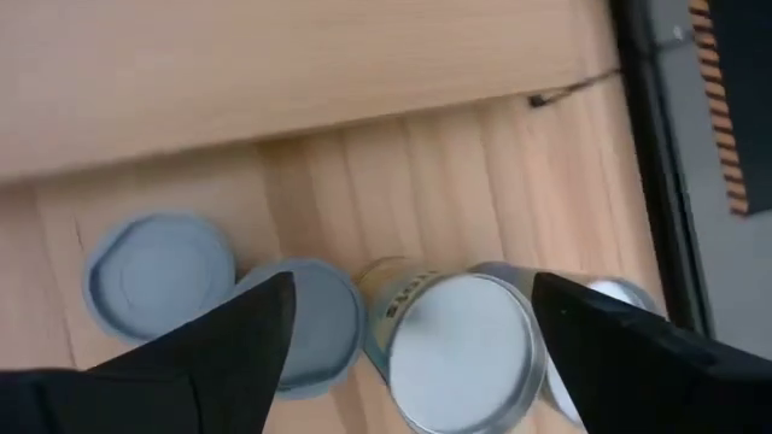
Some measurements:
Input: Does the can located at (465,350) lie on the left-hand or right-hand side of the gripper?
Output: Right.
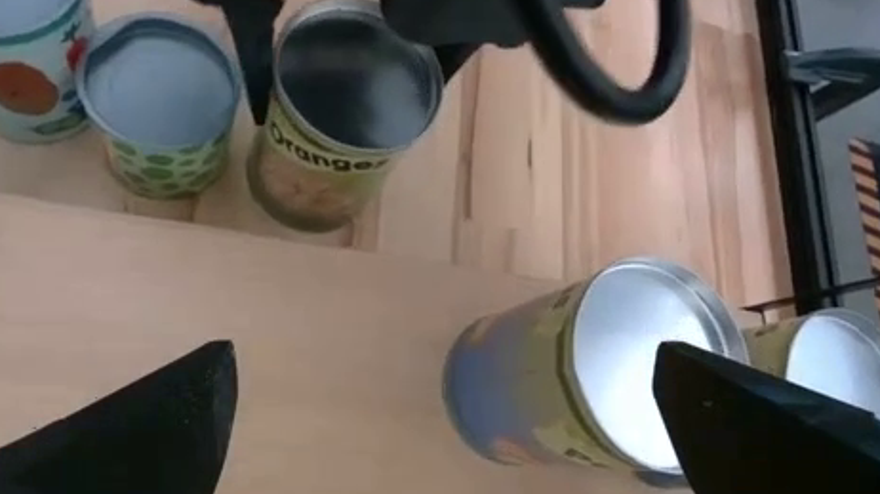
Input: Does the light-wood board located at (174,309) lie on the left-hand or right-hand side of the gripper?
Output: Left.
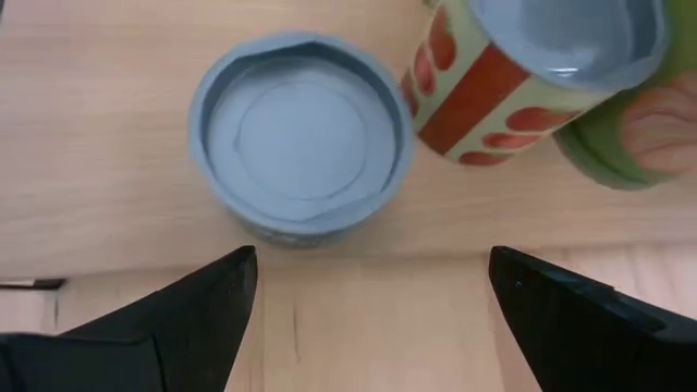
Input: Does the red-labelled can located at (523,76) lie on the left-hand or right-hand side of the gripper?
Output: Right.
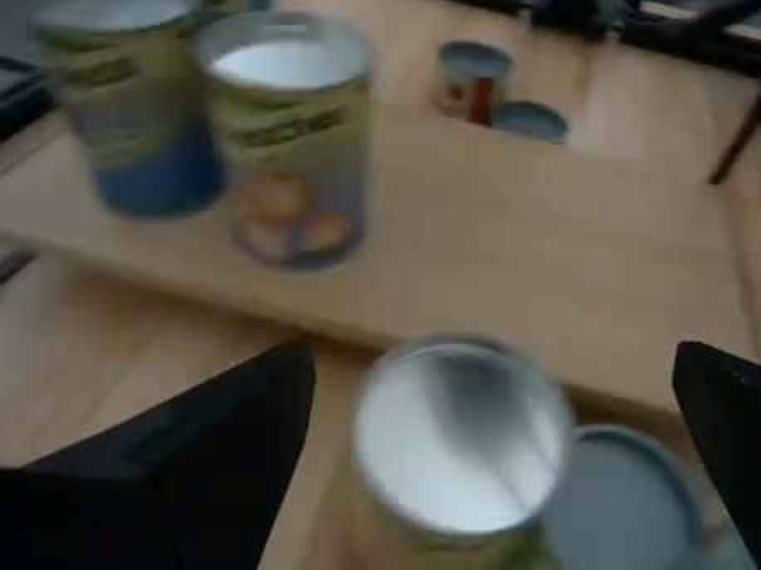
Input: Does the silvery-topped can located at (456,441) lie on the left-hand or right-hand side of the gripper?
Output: Left.
